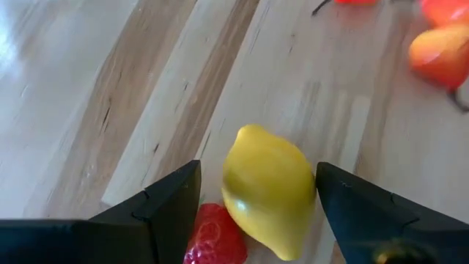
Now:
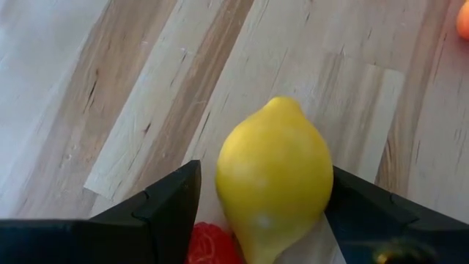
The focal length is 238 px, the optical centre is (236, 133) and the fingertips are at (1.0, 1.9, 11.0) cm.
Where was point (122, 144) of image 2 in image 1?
[134, 162]
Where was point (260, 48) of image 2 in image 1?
[251, 76]
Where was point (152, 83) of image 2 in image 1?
[159, 109]
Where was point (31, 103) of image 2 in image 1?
[51, 129]
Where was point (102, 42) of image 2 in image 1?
[114, 72]
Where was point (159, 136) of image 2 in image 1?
[166, 155]
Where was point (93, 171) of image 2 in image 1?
[109, 187]
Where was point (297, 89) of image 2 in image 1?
[284, 111]
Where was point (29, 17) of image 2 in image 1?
[48, 53]
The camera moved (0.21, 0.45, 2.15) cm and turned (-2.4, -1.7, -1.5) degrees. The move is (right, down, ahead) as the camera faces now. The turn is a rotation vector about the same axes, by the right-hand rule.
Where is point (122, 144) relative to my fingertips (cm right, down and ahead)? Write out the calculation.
Same point in image 1: (134, 162)
Lens distortion: small
Without the rotation = (134, 162) rotated by (2.4, 1.7, 1.5) degrees = (142, 149)
Disparity in x = 142 − 122 = 20 px
Pixels from centre = 142 − 236 = -94 px
Depth = (focal length × move right − pixels from centre × move ahead) / disparity = (238 × 0.21 − (-94) × 2.15) / 20 = (49.98 − (-202.1)) / 20 = 252.08 / 20 = 12.6 cm
Right of the camera = (x − centre x) × depth / focal length = (122 − 236) × 12.6 / 238 = -6.0 cm
Down from the camera = (y − centre y) × depth / focal length = (144 − 133) × 12.6 / 238 = 0.6 cm
From the fingertips = (right, down, depth) − fingertips = (-6.0, 0.6, 12.6) − (1.0, 1.9, 11.0) = (-7.0, -1.3, 1.6) cm
Between the fingers? no
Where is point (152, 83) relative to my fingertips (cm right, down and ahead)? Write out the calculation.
Same point in image 1: (159, 109)
Lens distortion: small
Without the rotation = (159, 109) rotated by (2.4, 1.7, 1.5) degrees = (167, 97)
Disparity in x = 167 − 152 = 15 px
Pixels from centre = 167 − 236 = -69 px
Depth = (focal length × move right − pixels from centre × move ahead) / disparity = (238 × 0.21 − (-69) × 2.15) / 15 = (49.98 − (-148.35)) / 15 = 198.33 / 15 = 13.2 cm
Right of the camera = (x − centre x) × depth / focal length = (152 − 236) × 13.2 / 238 = -4.7 cm
Down from the camera = (y − centre y) × depth / focal length = (83 − 133) × 13.2 / 238 = -2.8 cm
From the fingertips = (right, down, depth) − fingertips = (-4.7, -2.8, 13.2) − (1.0, 1.9, 11.0) = (-5.7, -4.7, 2.2) cm
Between the fingers? no
